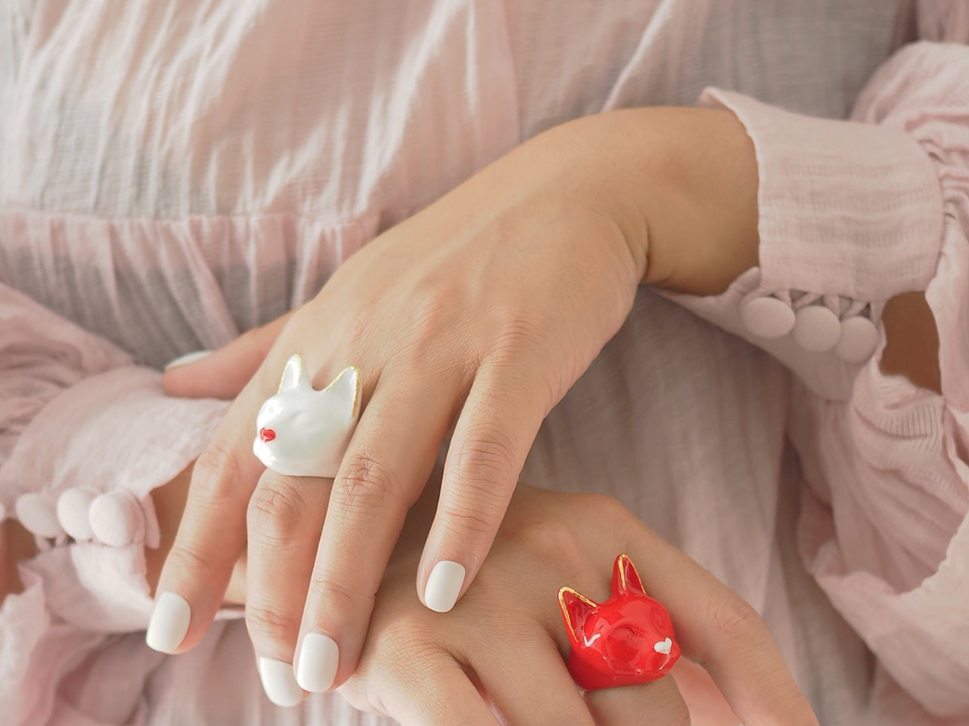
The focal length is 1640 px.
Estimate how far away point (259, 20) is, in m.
0.473
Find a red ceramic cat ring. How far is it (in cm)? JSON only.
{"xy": [617, 634], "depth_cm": 36.8}
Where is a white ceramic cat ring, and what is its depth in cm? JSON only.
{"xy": [308, 424], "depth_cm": 38.1}
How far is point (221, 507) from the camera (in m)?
0.400
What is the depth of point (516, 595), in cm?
37.4
